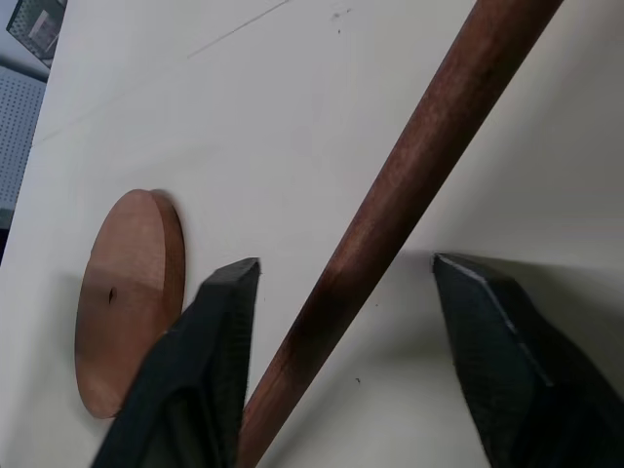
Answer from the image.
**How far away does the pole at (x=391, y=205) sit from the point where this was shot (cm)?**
8.3 cm

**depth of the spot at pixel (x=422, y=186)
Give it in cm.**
8.1 cm

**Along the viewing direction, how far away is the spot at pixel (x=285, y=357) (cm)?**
9.7 cm

